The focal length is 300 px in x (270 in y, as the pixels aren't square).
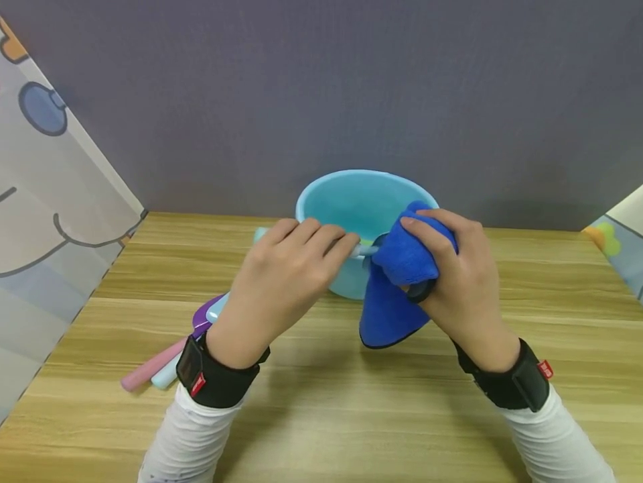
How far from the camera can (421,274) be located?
25.5cm

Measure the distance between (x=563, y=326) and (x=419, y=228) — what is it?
1.394 ft

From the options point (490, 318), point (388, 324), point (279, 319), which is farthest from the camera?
point (388, 324)

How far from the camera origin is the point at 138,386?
1.397ft

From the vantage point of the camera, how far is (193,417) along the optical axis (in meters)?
0.279

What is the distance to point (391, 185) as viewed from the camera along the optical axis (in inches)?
19.39

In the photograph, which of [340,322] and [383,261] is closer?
[383,261]

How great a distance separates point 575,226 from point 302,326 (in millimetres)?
639

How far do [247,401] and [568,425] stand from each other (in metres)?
0.383

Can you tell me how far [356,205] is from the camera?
0.541 m

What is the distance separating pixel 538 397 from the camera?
0.278 m

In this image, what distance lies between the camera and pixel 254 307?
243 mm

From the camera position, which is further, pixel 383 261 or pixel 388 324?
pixel 388 324

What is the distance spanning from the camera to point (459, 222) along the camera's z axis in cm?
26.6

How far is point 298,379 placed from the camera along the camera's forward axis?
1.473ft

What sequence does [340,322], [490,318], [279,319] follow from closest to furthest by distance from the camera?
[279,319] → [490,318] → [340,322]

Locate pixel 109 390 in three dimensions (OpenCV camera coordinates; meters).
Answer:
(-0.300, 0.234, 0.441)

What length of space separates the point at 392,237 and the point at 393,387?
0.288 m

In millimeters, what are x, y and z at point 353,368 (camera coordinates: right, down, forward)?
(50, 214, 458)

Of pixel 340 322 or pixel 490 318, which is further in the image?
pixel 340 322

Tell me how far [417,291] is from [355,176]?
0.293 metres

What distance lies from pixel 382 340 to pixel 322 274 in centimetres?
18.9

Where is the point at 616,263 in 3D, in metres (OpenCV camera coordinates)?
(0.593, 0.050, 0.582)
